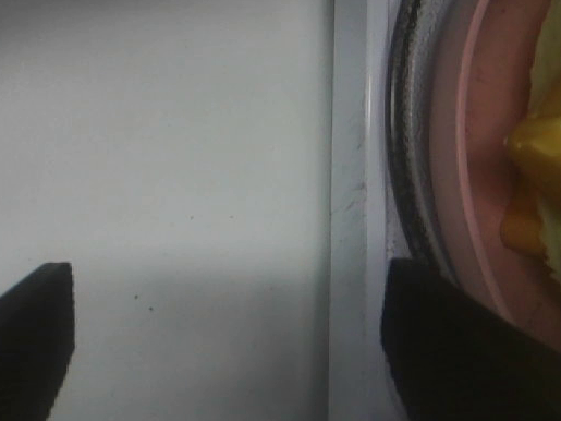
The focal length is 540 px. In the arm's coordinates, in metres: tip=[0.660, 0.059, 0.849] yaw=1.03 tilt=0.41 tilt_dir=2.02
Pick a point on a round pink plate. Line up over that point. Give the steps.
Round pink plate: pixel (473, 134)
Where the gripper would land: (161, 225)
Offset right in the picture ≈ 0.109 m
Offset up in the picture ≈ 0.038 m
Picture right, in the arm's axes = (cos(yaw), sin(yaw)) = (cos(1.03), sin(1.03)) = (0.515, 0.857)
Picture up, in the arm's axes = (-sin(yaw), cos(yaw)) = (-0.857, 0.515)
Move = offset right × picture right + offset up × picture up = 0.109 × (0.515, 0.857) + 0.038 × (-0.857, 0.515) = (0.024, 0.113) m
Target = tip + move = (0.660, 0.059) + (0.024, 0.113) = (0.684, 0.172) m
Distance to move = √(0.024² + 0.113²) = 0.116 m
Already lined up (within 0.02 m)? 0.116 ≥ 0.02, so no
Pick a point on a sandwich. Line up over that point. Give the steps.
Sandwich: pixel (547, 152)
Where the gripper would land: (161, 225)
Offset right in the picture ≈ 0.099 m
Offset up in the picture ≈ 0.033 m
Picture right, in the arm's axes = (cos(yaw), sin(yaw)) = (cos(1.03), sin(1.03)) = (0.515, 0.857)
Picture up, in the arm's axes = (-sin(yaw), cos(yaw)) = (-0.857, 0.515)
Move = offset right × picture right + offset up × picture up = 0.099 × (0.515, 0.857) + 0.033 × (-0.857, 0.515) = (0.023, 0.102) m
Target = tip + move = (0.660, 0.059) + (0.023, 0.102) = (0.683, 0.161) m
Distance to move = √(0.023² + 0.102²) = 0.105 m
Already lined up (within 0.02 m)? 0.105 ≥ 0.02, so no
